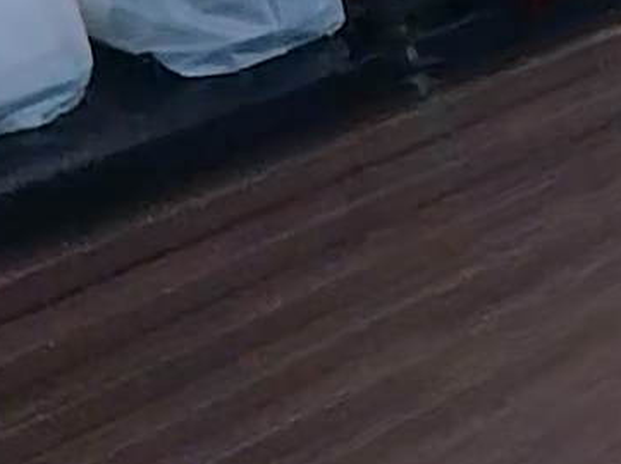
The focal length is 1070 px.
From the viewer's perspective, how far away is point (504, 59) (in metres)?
1.086

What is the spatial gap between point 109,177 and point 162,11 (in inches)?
5.92

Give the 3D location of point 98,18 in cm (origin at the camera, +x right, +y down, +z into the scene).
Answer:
(-18.4, -18.6, 90.8)

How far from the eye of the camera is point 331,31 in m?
1.024

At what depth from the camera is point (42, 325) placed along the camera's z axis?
0.892 meters

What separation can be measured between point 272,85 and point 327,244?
185 millimetres

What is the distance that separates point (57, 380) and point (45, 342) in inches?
1.88

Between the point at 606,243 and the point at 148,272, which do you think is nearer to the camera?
the point at 148,272

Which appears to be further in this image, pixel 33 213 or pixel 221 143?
pixel 221 143

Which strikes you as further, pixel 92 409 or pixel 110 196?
pixel 92 409

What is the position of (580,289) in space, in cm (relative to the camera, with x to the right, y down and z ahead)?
(33.4, 7.1, 137.8)

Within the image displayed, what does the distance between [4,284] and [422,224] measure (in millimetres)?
468

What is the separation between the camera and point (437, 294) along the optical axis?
3.914 ft

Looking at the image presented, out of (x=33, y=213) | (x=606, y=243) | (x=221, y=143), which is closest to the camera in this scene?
(x=33, y=213)

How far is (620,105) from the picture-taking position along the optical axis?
125.4 centimetres

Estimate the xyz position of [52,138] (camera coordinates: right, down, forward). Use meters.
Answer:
(-0.222, -0.081, 0.899)

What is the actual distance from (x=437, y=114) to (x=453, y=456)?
1.553ft

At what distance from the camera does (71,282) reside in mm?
884

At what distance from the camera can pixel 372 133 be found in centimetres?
101.4

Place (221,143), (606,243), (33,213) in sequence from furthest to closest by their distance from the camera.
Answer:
(606,243)
(221,143)
(33,213)

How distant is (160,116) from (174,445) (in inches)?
12.75

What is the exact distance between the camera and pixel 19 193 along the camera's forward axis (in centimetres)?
84.7

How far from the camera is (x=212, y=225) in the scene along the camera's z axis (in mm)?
952
